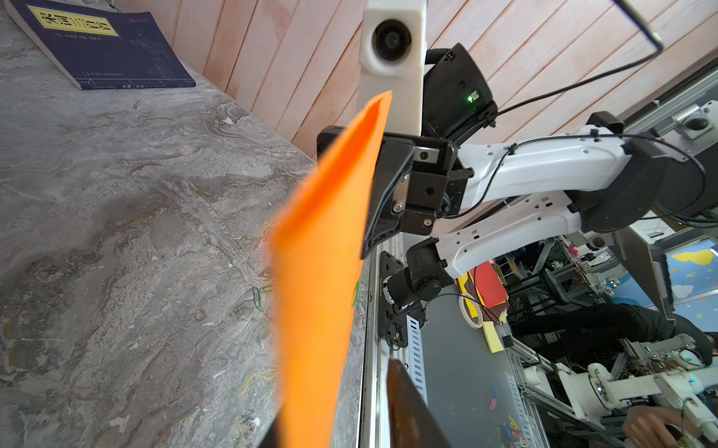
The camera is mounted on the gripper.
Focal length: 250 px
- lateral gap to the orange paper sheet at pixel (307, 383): left by 1.0 centimeters
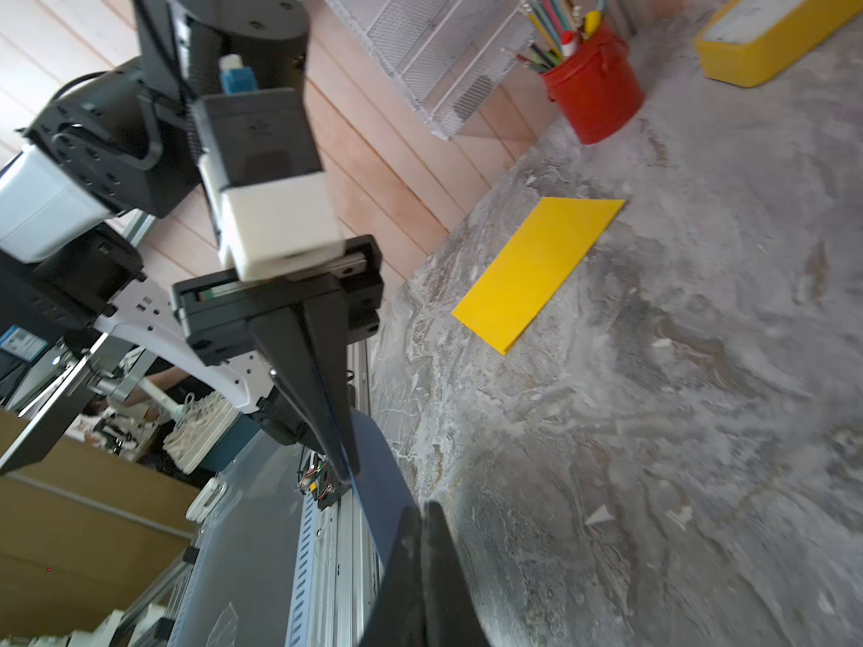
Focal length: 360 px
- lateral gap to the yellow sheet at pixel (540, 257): right by 14.1 centimeters
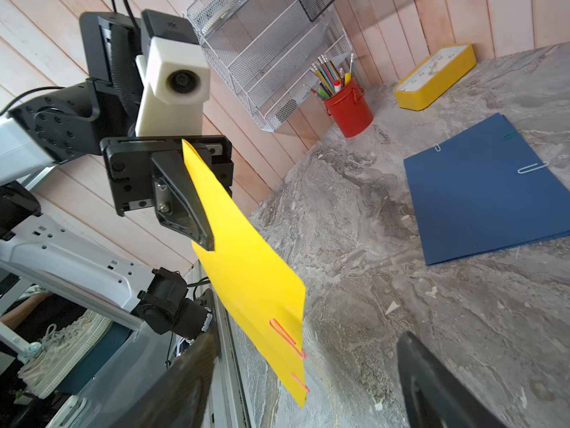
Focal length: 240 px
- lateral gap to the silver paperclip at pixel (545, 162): right by 28.2 centimeters
